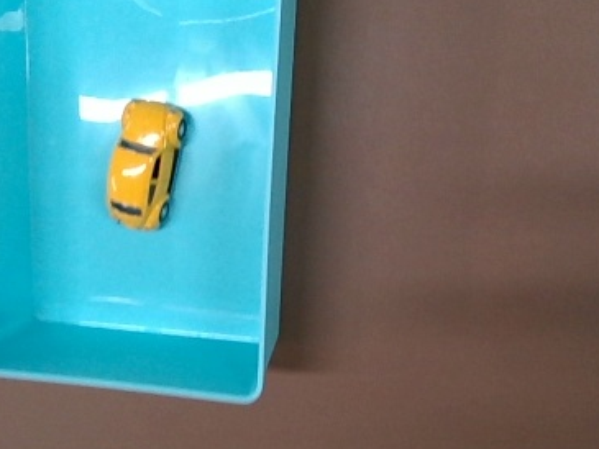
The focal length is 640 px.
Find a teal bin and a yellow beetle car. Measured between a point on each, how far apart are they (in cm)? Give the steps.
Teal bin: pixel (61, 17), depth: about 51.0 cm
Yellow beetle car: pixel (146, 156), depth: about 49.5 cm
Offset in the image plane: about 13.8 cm
Depth offset = 51.0 - 49.5 = 1.5 cm
Distance = sqrt(offset in the image plane^2 + depth offset^2) = sqrt(13.8^2 + 1.5^2) = 13.9 cm
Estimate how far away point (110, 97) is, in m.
0.522
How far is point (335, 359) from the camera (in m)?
0.554
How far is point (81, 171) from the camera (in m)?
0.537
